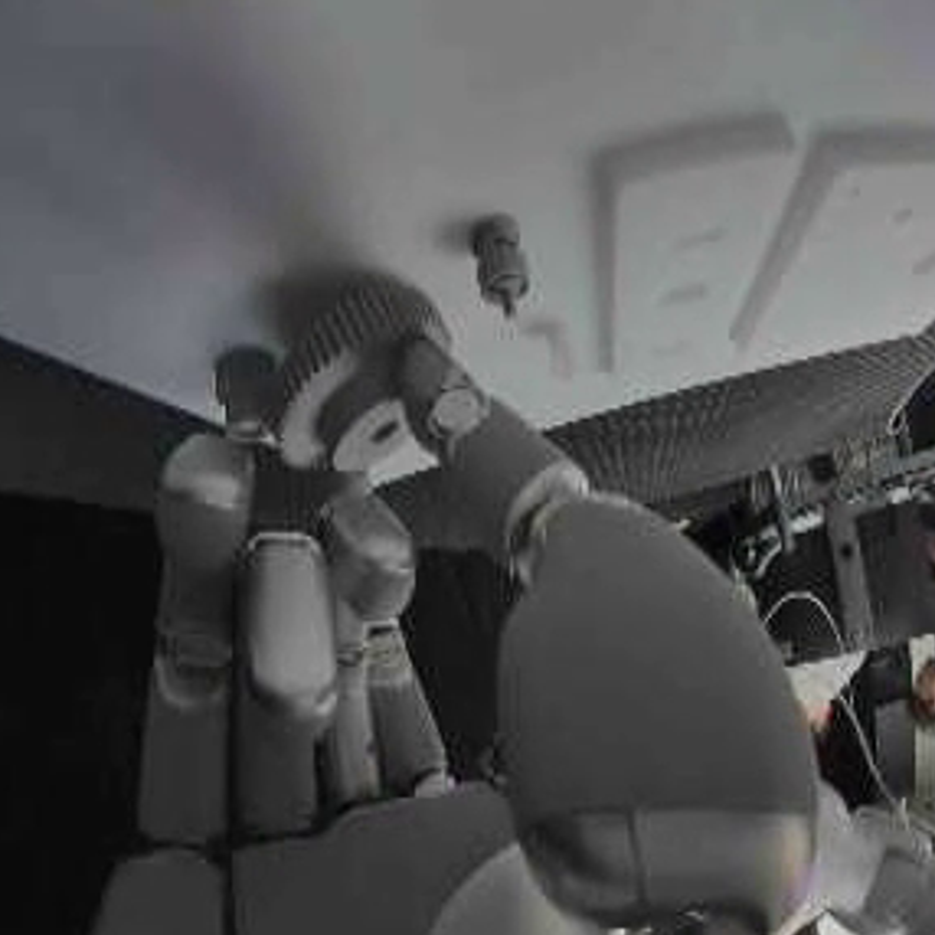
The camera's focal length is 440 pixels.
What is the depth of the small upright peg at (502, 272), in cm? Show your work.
Actual size ≈ 2.2 cm
Edge pixels: (489, 218), (513, 314)
Size in pixels = √((513 − 489)² + (314 − 218)²) = 99 px
Distance = focal length × actual size / size in pixels = 440 × 2.2 / 99 = 9.8 cm
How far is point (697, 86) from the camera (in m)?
0.068
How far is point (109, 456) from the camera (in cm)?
17.6
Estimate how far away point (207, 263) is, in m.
0.095
